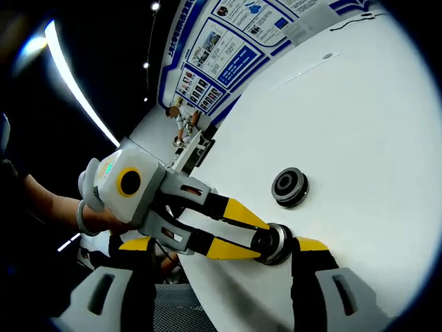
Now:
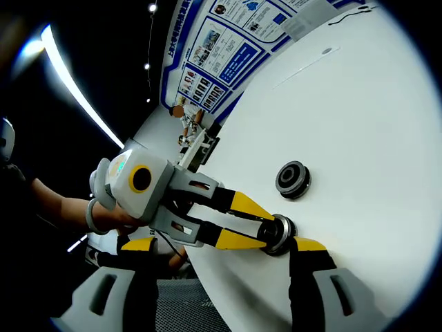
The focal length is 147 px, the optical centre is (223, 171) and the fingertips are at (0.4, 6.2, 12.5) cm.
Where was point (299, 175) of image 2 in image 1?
[297, 182]
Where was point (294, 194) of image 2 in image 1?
[291, 202]
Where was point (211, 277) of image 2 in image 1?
[203, 284]
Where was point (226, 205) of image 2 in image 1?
[219, 213]
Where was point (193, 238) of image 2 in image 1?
[184, 246]
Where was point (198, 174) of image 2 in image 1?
[190, 178]
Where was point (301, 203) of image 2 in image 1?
[298, 211]
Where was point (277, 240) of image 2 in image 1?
[272, 250]
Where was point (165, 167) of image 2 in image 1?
[155, 170]
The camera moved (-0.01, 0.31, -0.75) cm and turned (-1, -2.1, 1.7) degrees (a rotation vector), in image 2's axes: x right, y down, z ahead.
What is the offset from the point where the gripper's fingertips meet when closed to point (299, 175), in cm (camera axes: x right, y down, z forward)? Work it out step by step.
Match in image 1: (297, 182)
Lens distortion: small
Without the rotation = (297, 182) rotated by (1, 2.1, -1.7) degrees = (304, 177)
Disparity in x = 304 − 299 = 5 px, too small to triangulate
Depth ≈ 14.1 cm
Right of the camera ≈ 8.0 cm
Down from the camera ≈ 0.4 cm
Offset = (right, down, depth) − fingertips = (8.0, 0.4, 14.1) − (0.4, 6.2, 12.5) = (7.6, -5.8, 1.6) cm
Between the fingers? no
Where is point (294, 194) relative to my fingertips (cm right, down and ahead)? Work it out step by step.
Match in image 1: (291, 202)
Lens distortion: small
Without the rotation = (291, 202) rotated by (1, 2.1, -1.7) degrees = (298, 198)
Disparity in x = 298 − 294 = 4 px, too small to triangulate
Depth ≈ 14.3 cm
Right of the camera ≈ 7.6 cm
Down from the camera ≈ 2.5 cm
Offset = (right, down, depth) − fingertips = (7.6, 2.5, 14.3) − (0.4, 6.2, 12.5) = (7.2, -3.7, 1.8) cm
Between the fingers? no
